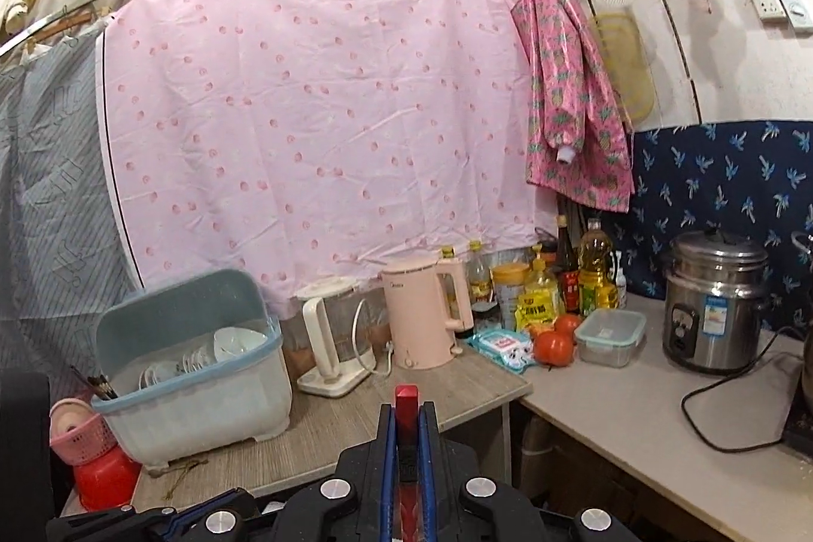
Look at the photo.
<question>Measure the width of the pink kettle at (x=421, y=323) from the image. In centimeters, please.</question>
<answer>18.0</answer>
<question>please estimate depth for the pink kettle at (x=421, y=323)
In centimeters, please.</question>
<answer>79.8</answer>
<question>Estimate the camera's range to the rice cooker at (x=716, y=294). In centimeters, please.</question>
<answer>50.6</answer>
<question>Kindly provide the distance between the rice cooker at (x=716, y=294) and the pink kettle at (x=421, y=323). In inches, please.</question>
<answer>24.2</answer>
